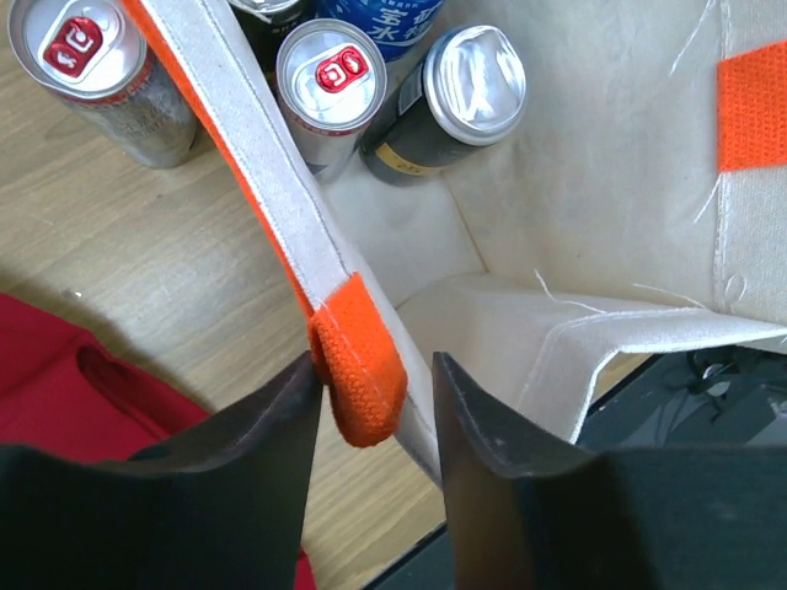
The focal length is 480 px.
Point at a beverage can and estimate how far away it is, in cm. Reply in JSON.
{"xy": [80, 48], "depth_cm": 19.8}
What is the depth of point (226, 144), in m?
0.11
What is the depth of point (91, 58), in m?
0.20
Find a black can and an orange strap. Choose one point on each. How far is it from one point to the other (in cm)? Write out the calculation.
Black can: pixel (444, 113), depth ≈ 22.4 cm
Orange strap: pixel (753, 79), depth ≈ 16.0 cm
Difference in the image plane ≈ 9.8 cm
Depth difference = 22.4 - 16.0 = 6.4 cm
Straight-line distance = sqrt(difference in the image plane^2 + depth difference^2) = sqrt(9.8^2 + 6.4^2) = 11.7 cm
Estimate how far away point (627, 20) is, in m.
0.19
